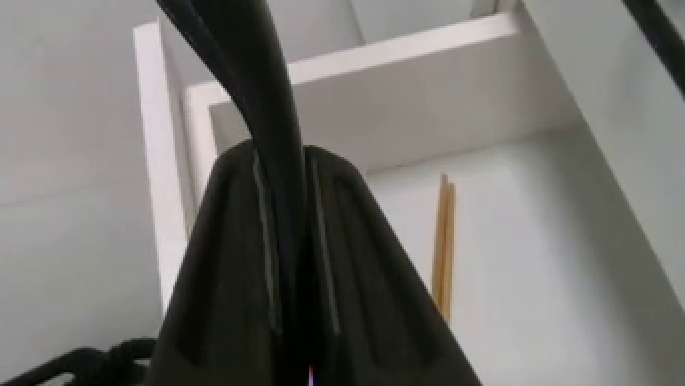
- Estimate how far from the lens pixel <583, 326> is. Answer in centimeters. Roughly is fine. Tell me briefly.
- Its depth is about 46 cm.
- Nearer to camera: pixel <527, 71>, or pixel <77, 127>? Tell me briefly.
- Pretty sure it's pixel <527, 71>.
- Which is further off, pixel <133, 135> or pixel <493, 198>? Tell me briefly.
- Pixel <133, 135>, I'd say.
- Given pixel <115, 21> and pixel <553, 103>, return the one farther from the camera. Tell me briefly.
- Pixel <115, 21> is more distant.
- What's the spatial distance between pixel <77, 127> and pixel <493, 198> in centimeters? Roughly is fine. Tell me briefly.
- About 79 cm.
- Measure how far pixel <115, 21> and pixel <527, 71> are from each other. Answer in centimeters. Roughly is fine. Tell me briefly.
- Just about 91 cm.
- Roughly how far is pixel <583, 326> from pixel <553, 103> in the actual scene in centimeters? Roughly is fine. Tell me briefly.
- roughly 15 cm
